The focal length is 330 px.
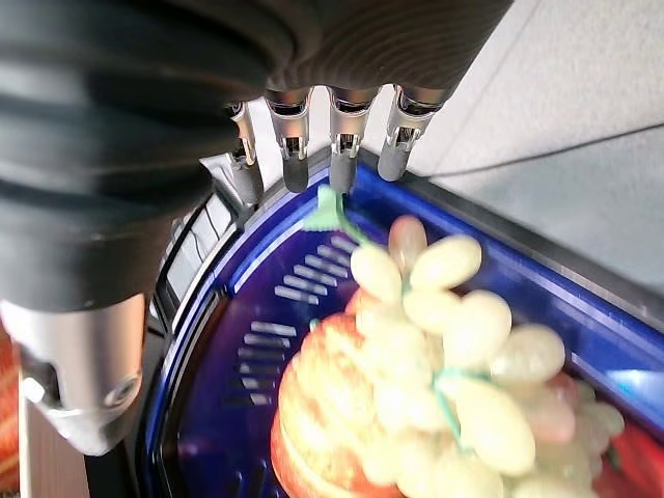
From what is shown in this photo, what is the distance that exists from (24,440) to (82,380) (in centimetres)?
21.6

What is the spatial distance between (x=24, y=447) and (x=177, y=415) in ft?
0.352

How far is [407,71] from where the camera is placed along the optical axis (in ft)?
0.279

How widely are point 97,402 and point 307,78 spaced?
0.286 feet

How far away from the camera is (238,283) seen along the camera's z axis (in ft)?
0.933

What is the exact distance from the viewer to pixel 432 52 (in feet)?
0.258

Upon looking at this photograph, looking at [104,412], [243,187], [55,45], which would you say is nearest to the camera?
[55,45]

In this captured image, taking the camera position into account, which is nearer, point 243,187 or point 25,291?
point 25,291

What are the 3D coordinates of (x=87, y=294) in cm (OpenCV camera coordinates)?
(-3.6, 0.5, 5.2)

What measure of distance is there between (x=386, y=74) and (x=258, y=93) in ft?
0.133

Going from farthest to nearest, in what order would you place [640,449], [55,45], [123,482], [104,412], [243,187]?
[123,482]
[243,187]
[640,449]
[104,412]
[55,45]

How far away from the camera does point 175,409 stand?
283 millimetres

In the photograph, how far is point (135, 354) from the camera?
0.069m

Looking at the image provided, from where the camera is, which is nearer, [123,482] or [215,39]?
[215,39]

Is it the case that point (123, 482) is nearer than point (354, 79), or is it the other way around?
point (354, 79)

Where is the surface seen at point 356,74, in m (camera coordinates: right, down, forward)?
(0.010, -0.048, 0.083)

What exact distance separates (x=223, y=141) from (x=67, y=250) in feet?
0.100

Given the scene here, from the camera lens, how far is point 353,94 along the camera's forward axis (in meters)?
0.120

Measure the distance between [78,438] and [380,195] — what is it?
17.3 centimetres

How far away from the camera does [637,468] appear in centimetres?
11.5

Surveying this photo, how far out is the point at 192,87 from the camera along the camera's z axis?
48 mm

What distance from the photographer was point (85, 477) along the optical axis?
0.746ft

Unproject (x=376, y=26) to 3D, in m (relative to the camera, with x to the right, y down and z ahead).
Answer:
(0.012, -0.048, 0.067)
